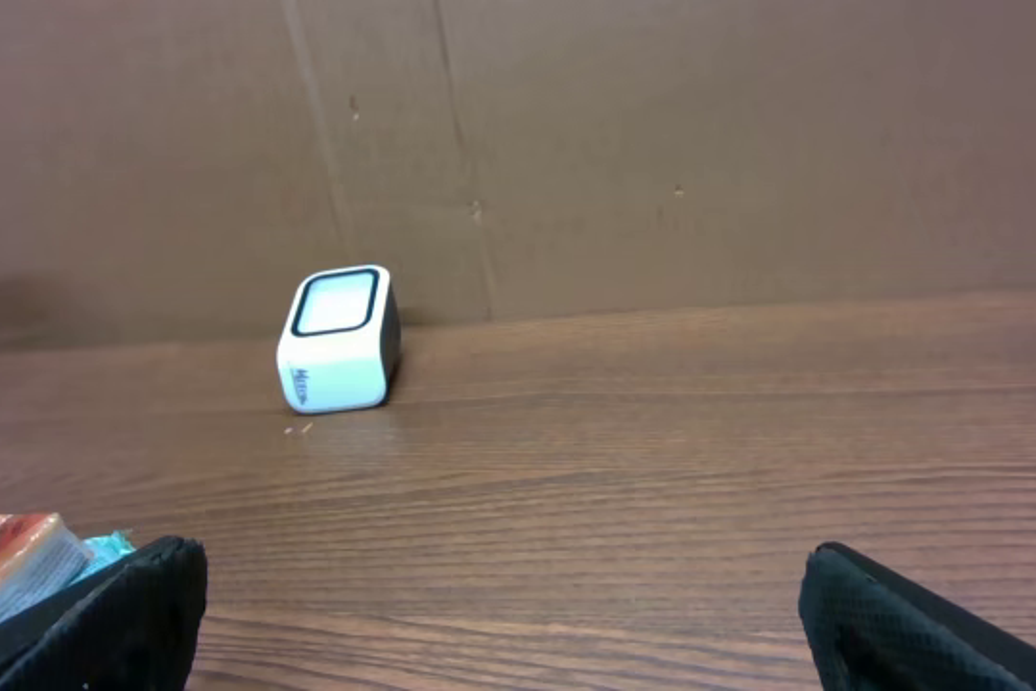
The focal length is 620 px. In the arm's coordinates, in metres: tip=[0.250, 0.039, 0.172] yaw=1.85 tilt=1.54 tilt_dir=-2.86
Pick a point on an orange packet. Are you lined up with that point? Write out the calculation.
Orange packet: pixel (2, 559)
Spot straight below the gripper: below the image
Offset right in the image: about -0.175 m
Offset up in the image: about 0.078 m
Image right, in the arm's axes = (cos(yaw), sin(yaw)) = (cos(1.85), sin(1.85)) = (-0.276, 0.961)
Image up, in the arm's axes = (-sin(yaw), cos(yaw)) = (-0.961, -0.276)
Move = offset right * image right + offset up * image up = -0.175 * (-0.276, 0.961) + 0.078 * (-0.961, -0.276) = (-0.027, -0.190) m
New position = tip + move = (0.250, 0.039) + (-0.027, -0.190) = (0.223, -0.151) m
Distance to move = sqrt((-0.027)^2 + (-0.190)^2) = 0.192 m
Lined up (within 0.02 m)? 0.192 >= 0.02, so no
